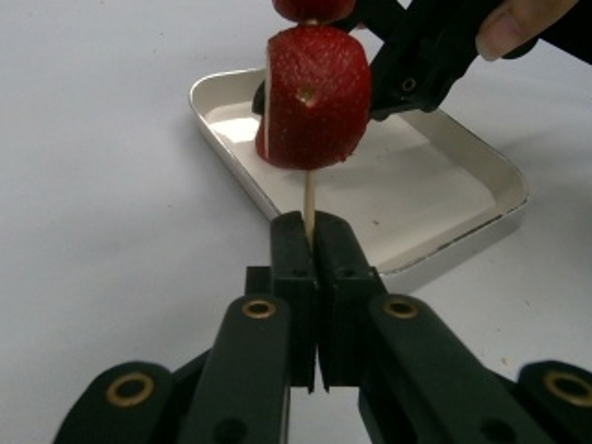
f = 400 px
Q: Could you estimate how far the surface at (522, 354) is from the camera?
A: 6.7in
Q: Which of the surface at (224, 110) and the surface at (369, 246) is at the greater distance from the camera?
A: the surface at (224, 110)
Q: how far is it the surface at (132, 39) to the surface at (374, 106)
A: 7.4in
